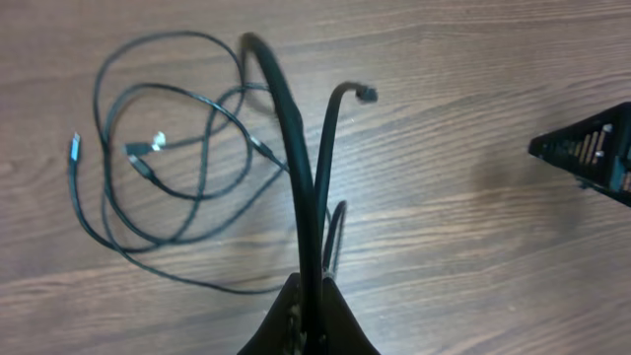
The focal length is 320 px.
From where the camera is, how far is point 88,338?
0.320m

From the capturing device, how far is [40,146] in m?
0.336

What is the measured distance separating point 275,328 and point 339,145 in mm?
319

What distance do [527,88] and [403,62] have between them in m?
0.169

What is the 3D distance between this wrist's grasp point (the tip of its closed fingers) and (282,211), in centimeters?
26.4

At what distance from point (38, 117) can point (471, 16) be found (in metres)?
0.525

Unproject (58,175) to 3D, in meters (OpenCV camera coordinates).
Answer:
(-0.271, -0.003, 0.334)

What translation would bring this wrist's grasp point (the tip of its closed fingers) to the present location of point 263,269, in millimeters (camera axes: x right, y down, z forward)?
(-56, 66, 252)

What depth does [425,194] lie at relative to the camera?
0.378 m

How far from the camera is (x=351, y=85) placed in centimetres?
38.3

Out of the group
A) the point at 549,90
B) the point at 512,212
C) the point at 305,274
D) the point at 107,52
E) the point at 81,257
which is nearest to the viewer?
the point at 305,274

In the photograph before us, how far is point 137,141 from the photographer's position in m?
0.347

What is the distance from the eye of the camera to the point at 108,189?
1.109 feet

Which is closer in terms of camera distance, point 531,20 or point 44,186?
point 44,186

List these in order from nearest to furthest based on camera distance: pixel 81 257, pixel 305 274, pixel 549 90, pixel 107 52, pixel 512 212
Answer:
pixel 305 274, pixel 81 257, pixel 107 52, pixel 512 212, pixel 549 90

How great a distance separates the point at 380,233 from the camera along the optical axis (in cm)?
36.6

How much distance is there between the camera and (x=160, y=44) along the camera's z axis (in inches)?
14.25

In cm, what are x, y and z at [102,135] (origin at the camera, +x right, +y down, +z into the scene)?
(-23.2, -4.6, 34.4)

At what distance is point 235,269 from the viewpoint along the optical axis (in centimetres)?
34.4

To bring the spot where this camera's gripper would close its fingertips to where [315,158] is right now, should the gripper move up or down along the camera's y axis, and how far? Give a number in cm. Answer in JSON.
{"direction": "up", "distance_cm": 5.6}

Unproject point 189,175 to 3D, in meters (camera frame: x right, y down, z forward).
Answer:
(-0.138, -0.003, 0.349)

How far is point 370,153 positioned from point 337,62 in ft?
0.381

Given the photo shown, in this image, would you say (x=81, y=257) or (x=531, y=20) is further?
(x=531, y=20)

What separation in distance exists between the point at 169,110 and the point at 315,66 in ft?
0.571

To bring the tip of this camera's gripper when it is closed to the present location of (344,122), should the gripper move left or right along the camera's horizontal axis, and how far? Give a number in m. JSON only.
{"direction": "right", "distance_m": 0.034}

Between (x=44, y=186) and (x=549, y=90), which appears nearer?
(x=44, y=186)

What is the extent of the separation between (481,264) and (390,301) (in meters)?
0.118
